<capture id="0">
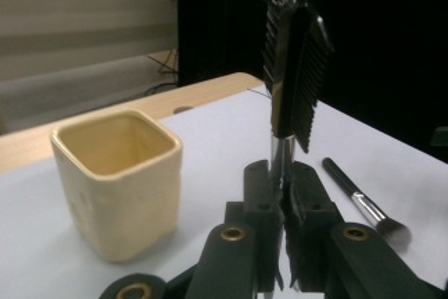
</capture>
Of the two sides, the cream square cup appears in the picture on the left.
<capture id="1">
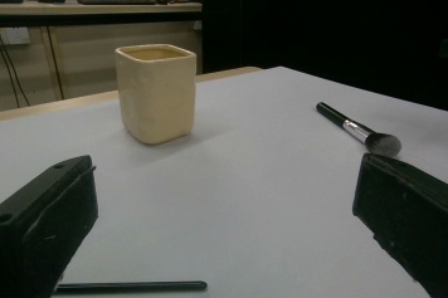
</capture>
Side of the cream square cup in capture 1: left.
